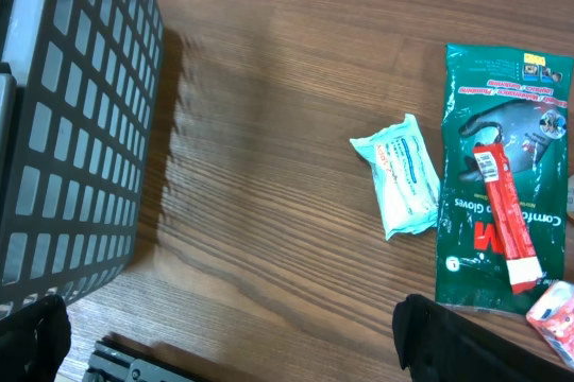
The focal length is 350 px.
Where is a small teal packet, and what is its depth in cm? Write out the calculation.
Pixel: (392, 150)
Edge pixels: (383, 129), (421, 232)
Size in the image = √((421 − 383)² + (232 − 129)²) = 110 px
Physical size ≈ 11.7 cm
Distance = focal length × physical size / size in the image = 350 × 11.7 / 110 = 37.2 cm
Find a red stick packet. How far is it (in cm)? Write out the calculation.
Pixel: (525, 271)
Edge pixels: (489, 145), (529, 288)
Size in the image = √((529 − 489)² + (288 − 145)²) = 148 px
Physical size ≈ 15.2 cm
Distance = focal length × physical size / size in the image = 350 × 15.2 / 148 = 35.9 cm
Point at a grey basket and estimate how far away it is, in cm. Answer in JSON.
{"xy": [48, 208], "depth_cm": 20.8}
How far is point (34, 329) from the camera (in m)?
0.08
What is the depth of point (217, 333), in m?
0.39
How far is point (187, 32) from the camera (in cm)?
45.7
